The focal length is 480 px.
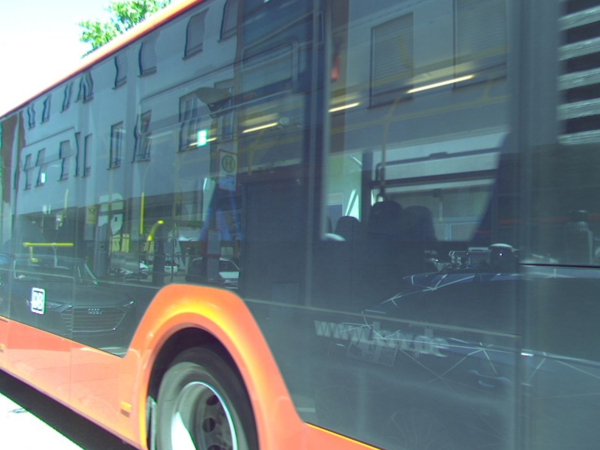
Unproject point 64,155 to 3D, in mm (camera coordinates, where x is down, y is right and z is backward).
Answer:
(-527, -1836, -3927)

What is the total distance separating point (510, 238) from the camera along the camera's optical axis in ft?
4.43

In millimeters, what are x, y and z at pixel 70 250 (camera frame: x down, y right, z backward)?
(230, -2106, -4612)

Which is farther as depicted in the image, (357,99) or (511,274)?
(511,274)

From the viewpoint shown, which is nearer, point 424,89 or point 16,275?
point 424,89

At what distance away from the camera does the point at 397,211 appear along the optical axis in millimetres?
1628

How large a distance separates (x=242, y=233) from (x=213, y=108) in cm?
64

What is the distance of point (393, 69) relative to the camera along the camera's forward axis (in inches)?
65.3

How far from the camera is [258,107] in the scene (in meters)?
2.15

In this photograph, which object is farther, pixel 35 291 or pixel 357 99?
pixel 35 291

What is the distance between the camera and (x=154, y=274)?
6.69 meters

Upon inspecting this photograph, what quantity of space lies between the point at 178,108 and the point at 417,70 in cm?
135

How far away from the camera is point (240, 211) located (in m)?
2.54

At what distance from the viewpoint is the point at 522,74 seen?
136 cm

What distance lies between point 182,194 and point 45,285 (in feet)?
6.78

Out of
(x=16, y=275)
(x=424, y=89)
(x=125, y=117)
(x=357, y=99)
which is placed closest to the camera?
(x=424, y=89)

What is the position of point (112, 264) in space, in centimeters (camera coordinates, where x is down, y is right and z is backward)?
(24, -116, -309)

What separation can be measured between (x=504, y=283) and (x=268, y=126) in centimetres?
234

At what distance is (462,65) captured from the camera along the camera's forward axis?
4.94 feet

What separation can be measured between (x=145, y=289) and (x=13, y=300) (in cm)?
219

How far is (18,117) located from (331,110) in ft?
14.0

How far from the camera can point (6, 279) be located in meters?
4.80

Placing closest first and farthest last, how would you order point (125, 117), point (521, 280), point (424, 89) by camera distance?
point (424, 89) → point (125, 117) → point (521, 280)
